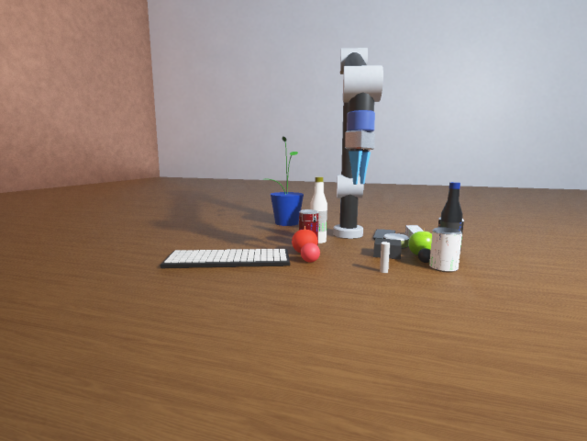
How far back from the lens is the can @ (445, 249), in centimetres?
91.0
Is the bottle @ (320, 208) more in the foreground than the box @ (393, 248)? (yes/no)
no
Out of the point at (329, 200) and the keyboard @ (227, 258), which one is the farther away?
point at (329, 200)
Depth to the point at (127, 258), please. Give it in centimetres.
102.6
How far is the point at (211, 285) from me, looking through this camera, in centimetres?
82.4
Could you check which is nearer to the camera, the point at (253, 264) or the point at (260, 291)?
point at (260, 291)
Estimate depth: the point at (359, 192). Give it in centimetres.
124.9
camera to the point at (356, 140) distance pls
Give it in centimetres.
86.8
